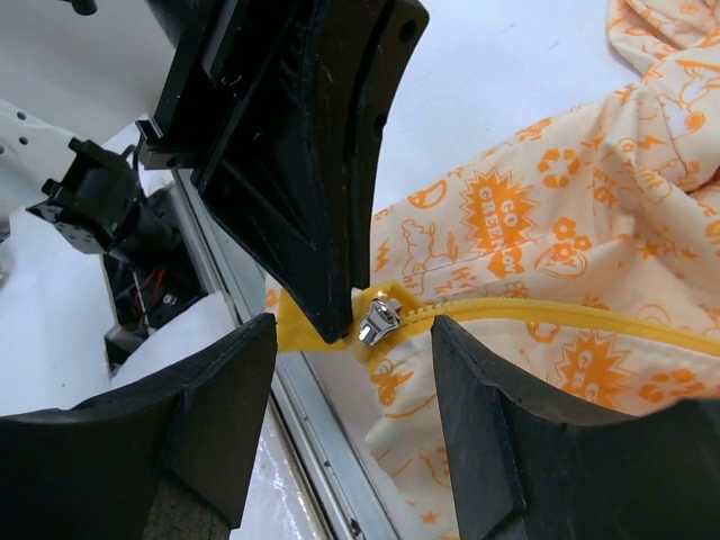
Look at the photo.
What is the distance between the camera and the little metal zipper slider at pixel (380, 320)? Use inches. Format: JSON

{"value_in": 6.3}

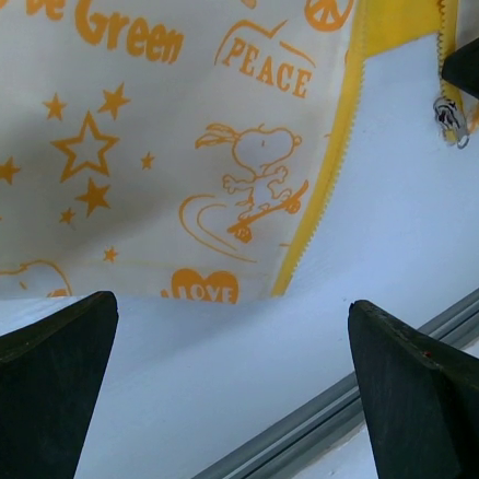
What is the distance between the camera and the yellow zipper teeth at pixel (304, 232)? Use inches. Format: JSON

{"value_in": 9.2}

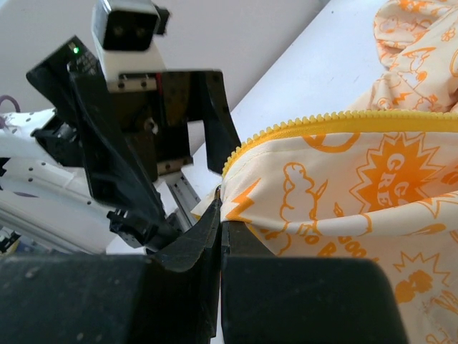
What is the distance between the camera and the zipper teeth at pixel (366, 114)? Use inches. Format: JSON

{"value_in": 4.9}

